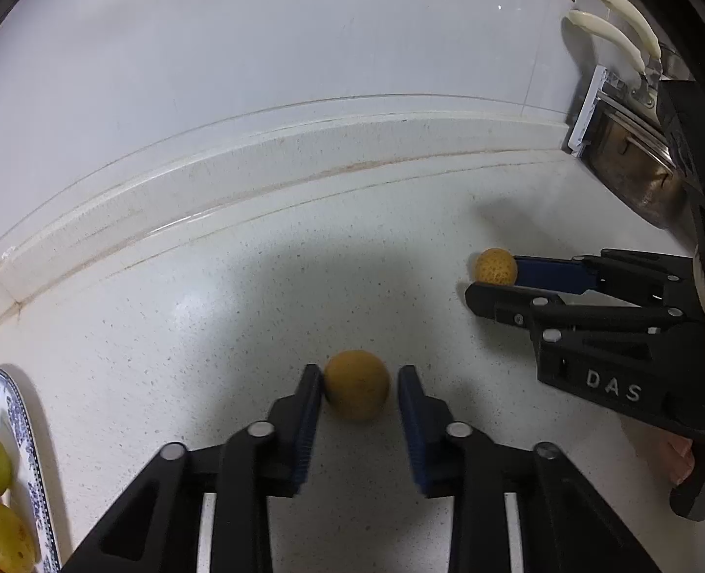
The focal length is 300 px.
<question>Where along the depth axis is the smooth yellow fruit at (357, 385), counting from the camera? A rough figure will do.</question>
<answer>Depth: 11 centimeters.</answer>
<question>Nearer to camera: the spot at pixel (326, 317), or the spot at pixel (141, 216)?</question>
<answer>It looks like the spot at pixel (326, 317) is nearer.</answer>
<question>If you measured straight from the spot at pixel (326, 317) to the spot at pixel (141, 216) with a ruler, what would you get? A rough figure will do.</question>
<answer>Roughly 16 centimeters.</answer>
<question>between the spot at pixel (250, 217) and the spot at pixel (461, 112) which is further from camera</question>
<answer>Farther: the spot at pixel (461, 112)</answer>
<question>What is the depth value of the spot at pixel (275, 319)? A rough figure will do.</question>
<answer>15 centimeters from the camera.</answer>
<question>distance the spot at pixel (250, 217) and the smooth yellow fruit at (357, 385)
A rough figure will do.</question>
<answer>15 centimeters or so.</answer>
